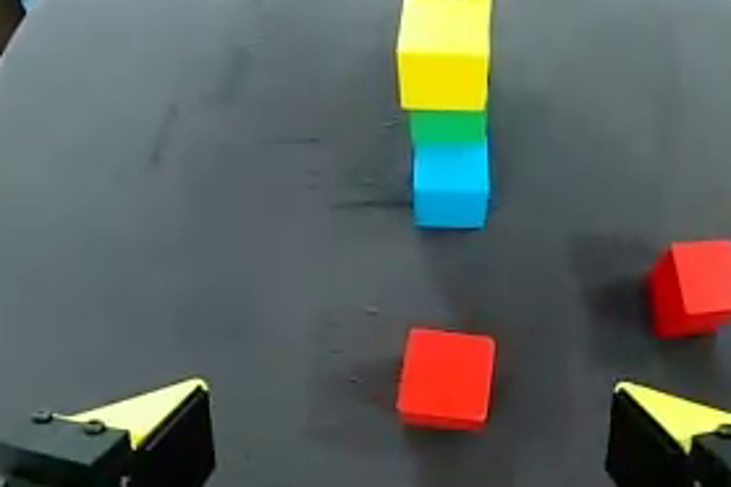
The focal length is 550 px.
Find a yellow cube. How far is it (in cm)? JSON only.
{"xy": [438, 53], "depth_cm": 17.8}
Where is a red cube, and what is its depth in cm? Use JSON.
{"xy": [449, 367], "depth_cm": 18.1}
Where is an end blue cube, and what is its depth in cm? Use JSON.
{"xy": [449, 171], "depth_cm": 22.2}
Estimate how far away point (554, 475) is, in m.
0.18
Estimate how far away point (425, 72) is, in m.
0.18
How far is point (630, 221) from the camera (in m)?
0.24
